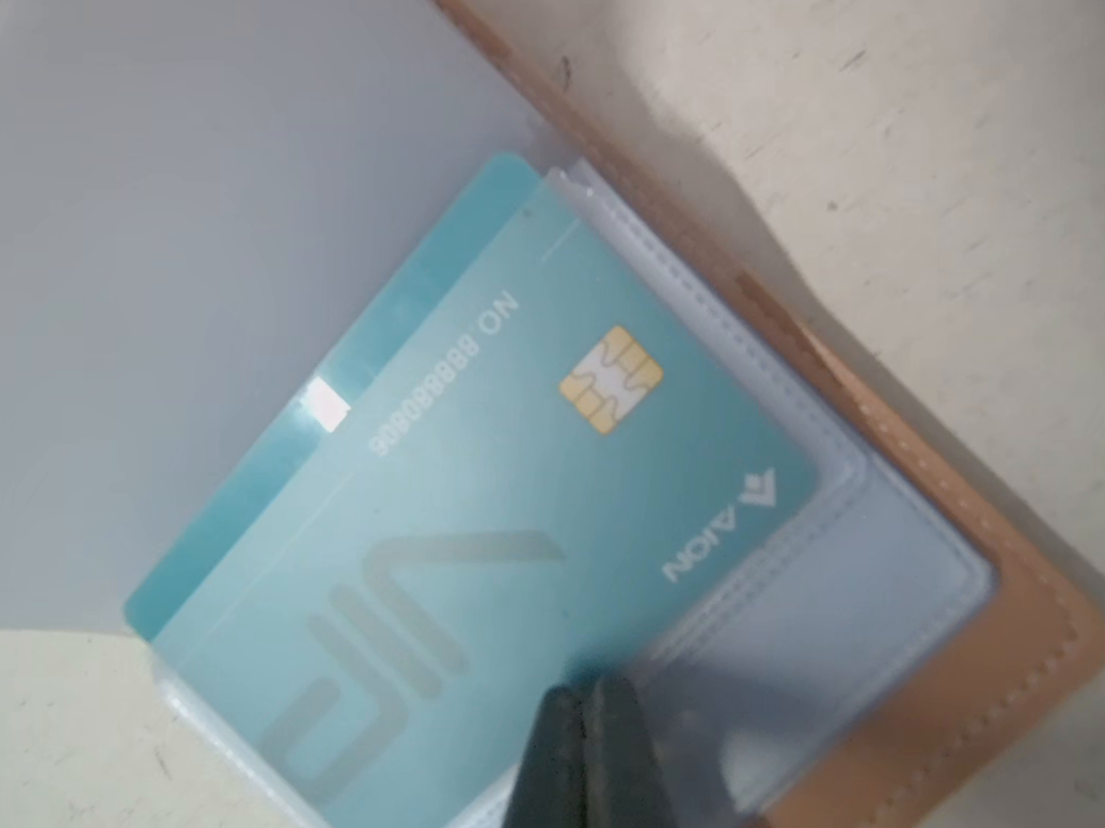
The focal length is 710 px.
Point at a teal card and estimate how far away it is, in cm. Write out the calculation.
Pixel: (553, 473)
Edge pixels: (242, 738), (678, 321)
Apparent size = √((678 − 242)² + (738 − 321)²) = 603 px
Actual size ≈ 8.5 cm
Depth = focal length × actual size ÷ apparent size = 710 × 8.5 ÷ 603 = 10.0 cm
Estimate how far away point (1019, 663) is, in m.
0.083
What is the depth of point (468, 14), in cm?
10.8
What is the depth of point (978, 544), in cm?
8.4
